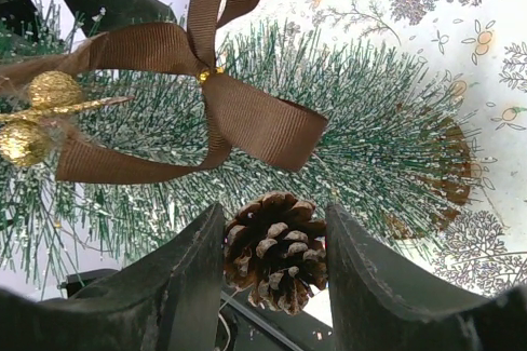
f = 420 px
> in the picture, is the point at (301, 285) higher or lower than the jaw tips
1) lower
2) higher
1
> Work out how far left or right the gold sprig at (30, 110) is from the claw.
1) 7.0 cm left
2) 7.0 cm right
1
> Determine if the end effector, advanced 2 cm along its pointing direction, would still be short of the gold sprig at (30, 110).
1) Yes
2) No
2
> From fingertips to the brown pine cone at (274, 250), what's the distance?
1.4 cm
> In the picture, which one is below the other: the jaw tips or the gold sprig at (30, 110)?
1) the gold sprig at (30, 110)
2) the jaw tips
2
